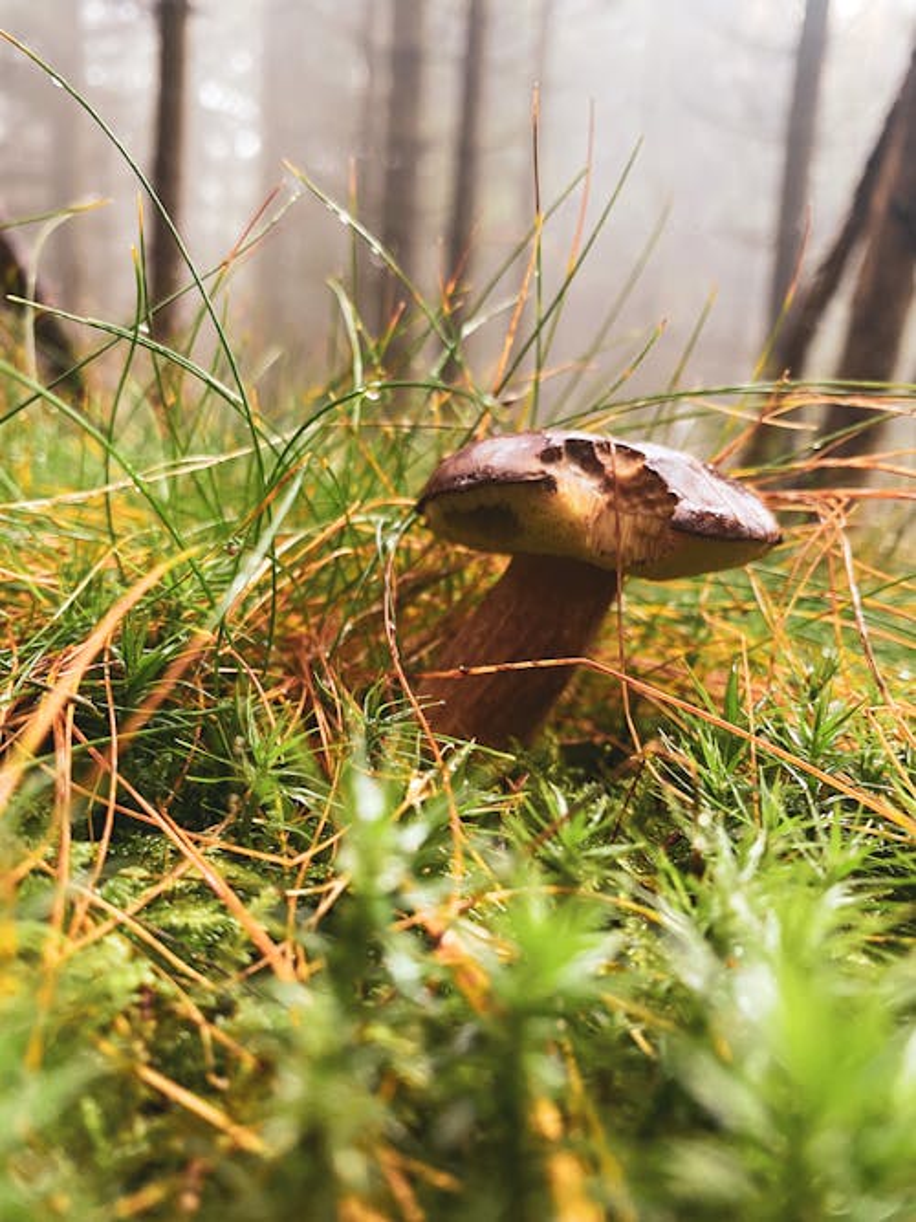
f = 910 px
Does the width of the mushroom stem exceed 6.6cm? Yes or no?
No
Depth of the mushroom stem from the viewer? No need to be exact.
23cm
